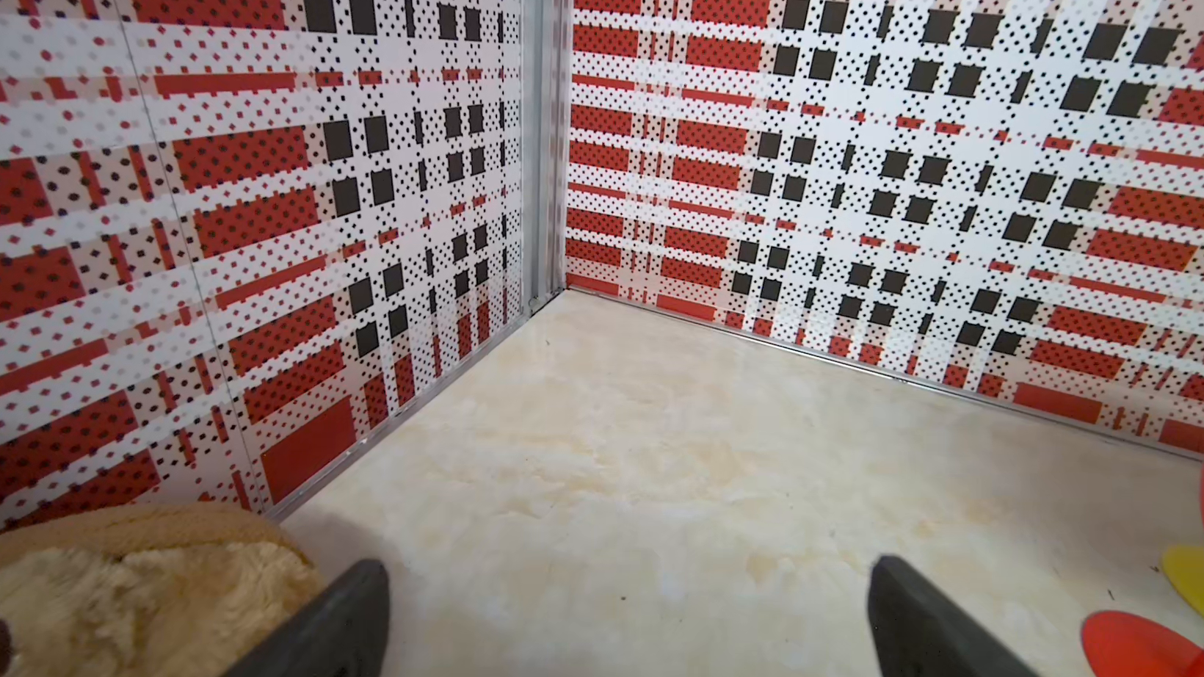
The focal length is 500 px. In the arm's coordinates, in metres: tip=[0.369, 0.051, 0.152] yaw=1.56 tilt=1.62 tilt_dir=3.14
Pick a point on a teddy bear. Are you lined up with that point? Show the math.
Teddy bear: pixel (64, 630)
Spot straight below the gripper: below the image
Gap right in the image ≈ -0.133 m
Gap up in the image ≈ 0.013 m
Image right, in the arm's axes = (cos(yaw), sin(yaw)) = (cos(1.56), sin(1.56)) = (0.011, 1.000)
Image up, in the arm's axes = (-sin(yaw), cos(yaw)) = (-1.000, 0.011)
Move = gap right · image right + gap up · image up = -0.133 · (0.011, 1.000) + 0.013 · (-1.000, 0.011) = (-0.014, -0.133) m
Target = tip + move = (0.369, 0.051) + (-0.014, -0.133) = (0.355, -0.082) m
Distance to move = √((-0.014)² + (-0.133)²) = 0.134 m
Lined up (within 0.02 m)? 0.134 ≥ 0.02, so no
